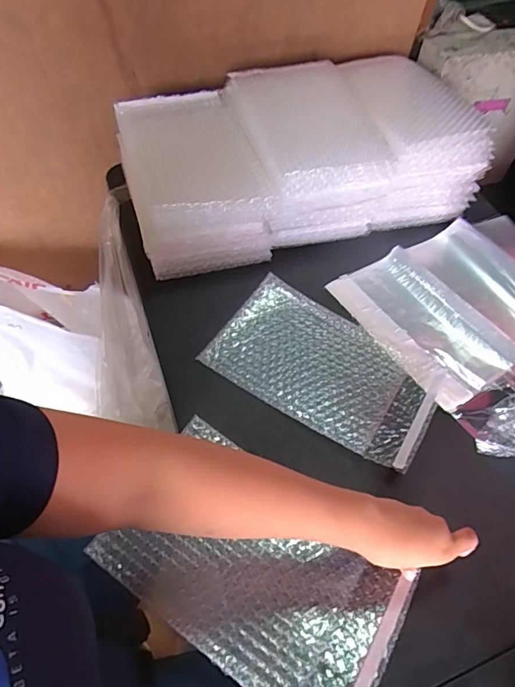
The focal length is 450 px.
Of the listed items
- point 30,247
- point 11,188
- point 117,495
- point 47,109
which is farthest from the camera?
point 30,247

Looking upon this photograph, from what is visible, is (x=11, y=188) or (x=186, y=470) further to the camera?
(x=11, y=188)

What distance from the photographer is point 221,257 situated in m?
0.702

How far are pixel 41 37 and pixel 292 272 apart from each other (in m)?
0.584

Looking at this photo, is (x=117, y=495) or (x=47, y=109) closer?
(x=117, y=495)

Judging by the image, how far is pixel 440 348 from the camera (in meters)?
0.663

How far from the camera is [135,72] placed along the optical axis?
88.0 cm

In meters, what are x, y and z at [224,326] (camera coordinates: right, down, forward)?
(-0.047, -0.023, 0.644)

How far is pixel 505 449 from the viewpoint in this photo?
0.558 meters

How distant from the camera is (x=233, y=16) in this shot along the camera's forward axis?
82.6cm

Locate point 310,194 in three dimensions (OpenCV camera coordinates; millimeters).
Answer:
(79, -221, 674)

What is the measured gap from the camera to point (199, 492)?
317mm

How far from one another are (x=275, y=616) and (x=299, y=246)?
543 mm

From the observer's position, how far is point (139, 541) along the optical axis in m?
0.470

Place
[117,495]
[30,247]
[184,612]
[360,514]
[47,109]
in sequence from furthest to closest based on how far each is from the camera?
[30,247] → [47,109] → [184,612] → [360,514] → [117,495]

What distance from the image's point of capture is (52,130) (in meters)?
0.899

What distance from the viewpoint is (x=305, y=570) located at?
46.3 centimetres

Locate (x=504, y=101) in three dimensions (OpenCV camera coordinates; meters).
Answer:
(0.555, -0.543, 1.018)

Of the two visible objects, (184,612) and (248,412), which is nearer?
(184,612)

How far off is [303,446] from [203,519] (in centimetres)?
24.8

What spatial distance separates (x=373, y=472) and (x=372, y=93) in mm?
647

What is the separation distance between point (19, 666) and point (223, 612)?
0.983 ft

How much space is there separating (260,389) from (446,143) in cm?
49.2
